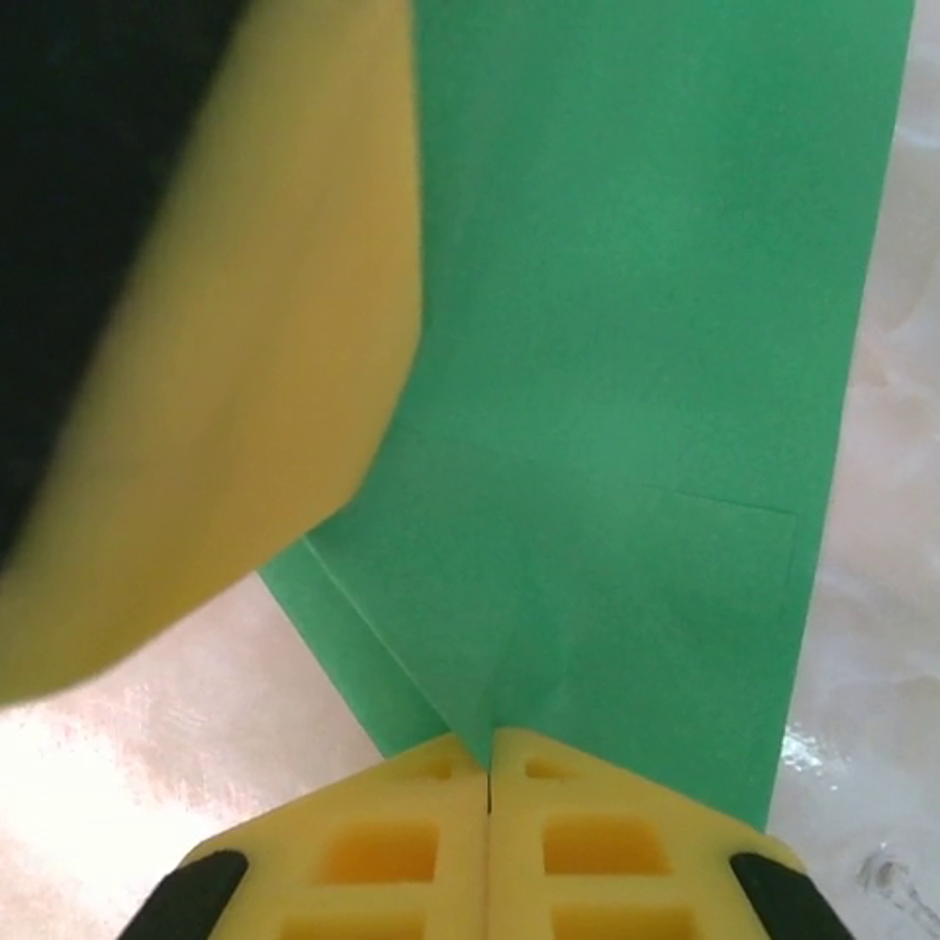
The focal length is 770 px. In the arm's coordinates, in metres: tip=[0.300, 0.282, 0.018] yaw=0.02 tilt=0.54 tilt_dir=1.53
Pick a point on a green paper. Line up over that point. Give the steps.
Green paper: pixel (572, 549)
Where the gripper would land: (489, 743)
Gap right in the image ~ 0.012 m
Gap up in the image ~ 0.027 m
Image right, in the arm's axes = (cos(yaw), sin(yaw)) = (cos(0.02), sin(0.02)) = (1.000, 0.020)
Image up, in the arm's axes = (-sin(yaw), cos(yaw)) = (-0.020, 1.000)
Move = gap right * image right + gap up * image up = 0.012 * (1.000, 0.020) + 0.027 * (-0.020, 1.000) = (0.011, 0.027) m
Target = tip + move = (0.300, 0.282) + (0.011, 0.027) = (0.311, 0.309) m
Distance to move = sqrt(0.011**2 + 0.027**2) = 0.029 m
Lined up before the move (within 0.02 m)? 0.029 >= 0.02, so no
